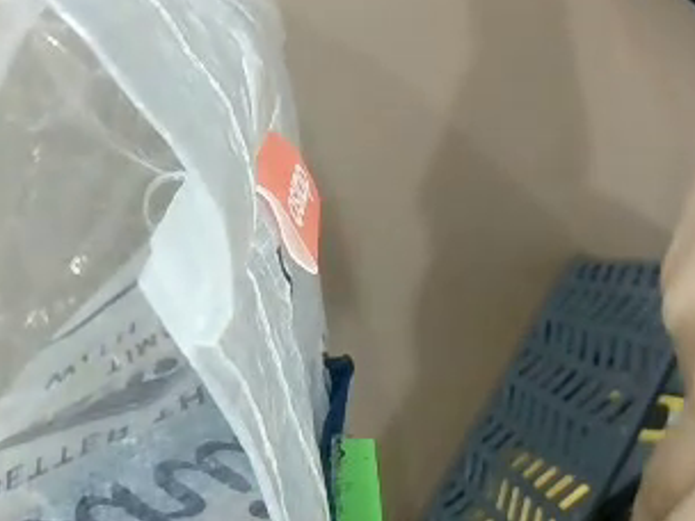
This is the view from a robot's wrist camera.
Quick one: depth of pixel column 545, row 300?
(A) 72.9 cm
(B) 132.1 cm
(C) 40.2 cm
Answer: (C)
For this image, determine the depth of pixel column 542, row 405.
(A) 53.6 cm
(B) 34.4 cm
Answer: (B)
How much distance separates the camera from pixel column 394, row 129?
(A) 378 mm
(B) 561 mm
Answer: (A)
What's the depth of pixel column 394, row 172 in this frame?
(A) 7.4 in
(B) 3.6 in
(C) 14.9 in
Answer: (C)
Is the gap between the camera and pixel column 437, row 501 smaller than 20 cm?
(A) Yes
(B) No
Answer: (B)
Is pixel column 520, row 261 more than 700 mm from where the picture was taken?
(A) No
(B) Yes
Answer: (A)
